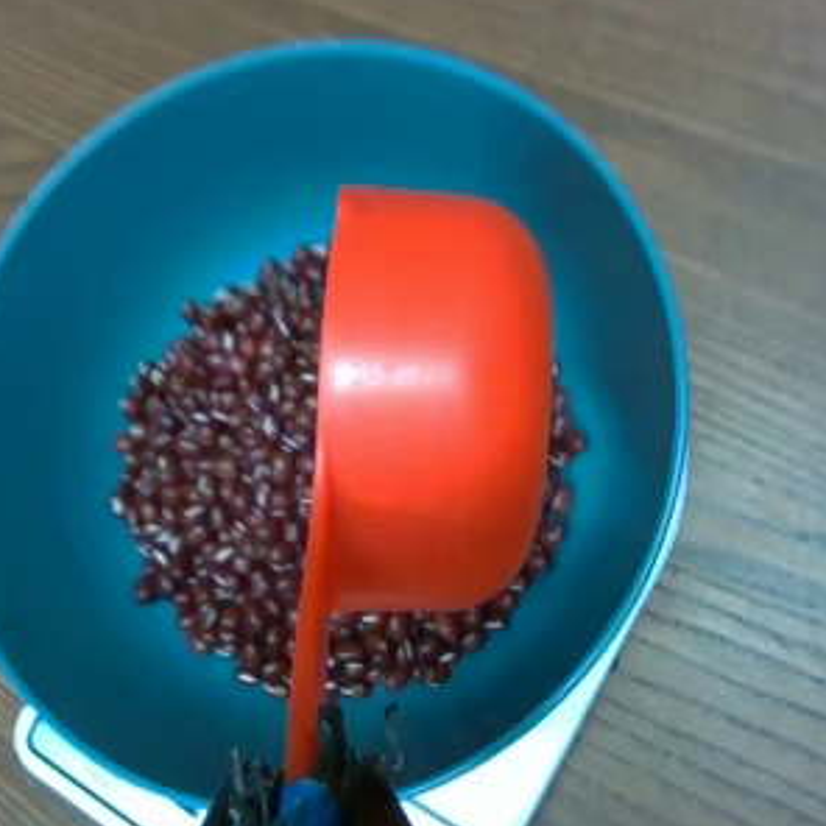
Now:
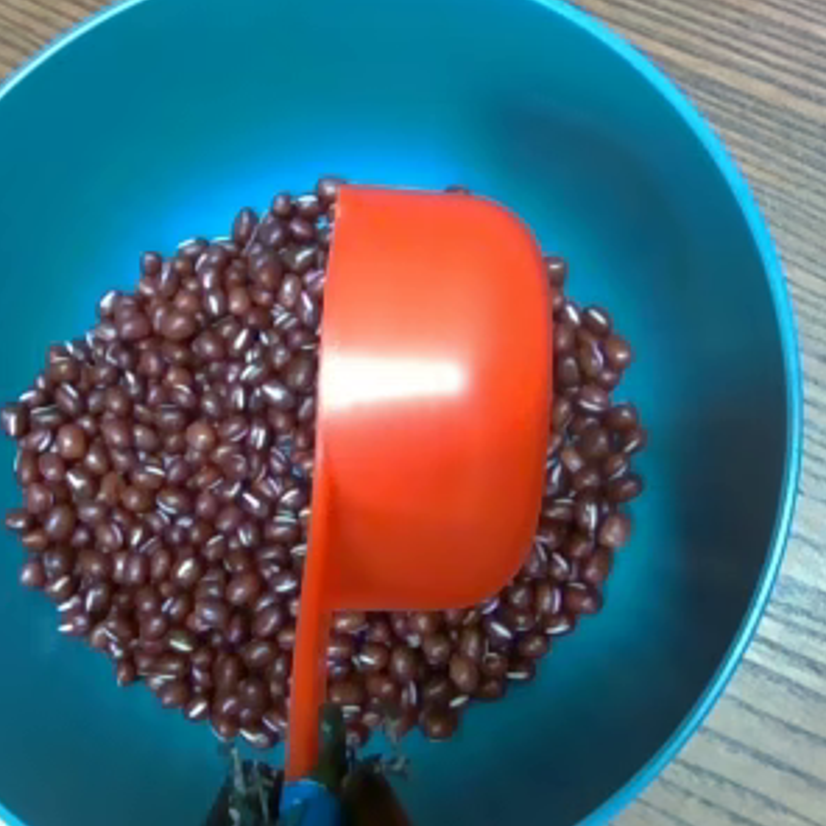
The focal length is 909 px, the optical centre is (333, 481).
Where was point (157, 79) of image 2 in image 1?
[188, 152]
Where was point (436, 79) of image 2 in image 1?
[413, 141]
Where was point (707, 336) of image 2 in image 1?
[632, 338]
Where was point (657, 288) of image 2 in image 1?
[598, 303]
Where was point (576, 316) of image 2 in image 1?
hidden
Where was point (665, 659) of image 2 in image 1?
[601, 605]
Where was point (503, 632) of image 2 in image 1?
hidden
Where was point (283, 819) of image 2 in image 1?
on the gripper
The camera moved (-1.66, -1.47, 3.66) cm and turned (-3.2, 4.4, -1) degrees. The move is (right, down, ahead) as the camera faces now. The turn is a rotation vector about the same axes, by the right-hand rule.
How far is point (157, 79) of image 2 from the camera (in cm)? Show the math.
Same point in image 1: (188, 152)
Lens distortion: small
Corrected for the turn = (188, 152) rotated by (3.2, -4.4, 1) degrees = (118, 84)
Disparity in x = 118 − 157 = -39 px
Pixels from centre = 118 − 333 = -215 px
Depth = (focal length × move right − pixels from centre × move ahead) / disparity = (909 × (-1.66) − (-215) × 3.66) / (-39) = (-1508.94 − (-786.9)) / (-39) = -722.04 / (-39) = 18.5 cm
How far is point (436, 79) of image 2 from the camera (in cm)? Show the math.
Same point in image 1: (413, 141)
Lens distortion: small
Corrected for the turn = (413, 141) rotated by (3.2, -4.4, 1) degrees = (350, 84)
Disparity in x = 350 − 436 = -86 px
Pixels from centre = 350 − 333 = 17 px
Depth = (focal length × move right − pixels from centre × move ahead) / disparity = (909 × (-1.66) − 17 × 3.66) / (-86) = (-1508.94 − 62.22) / (-86) = -1571.16 / (-86) = 18.3 cm
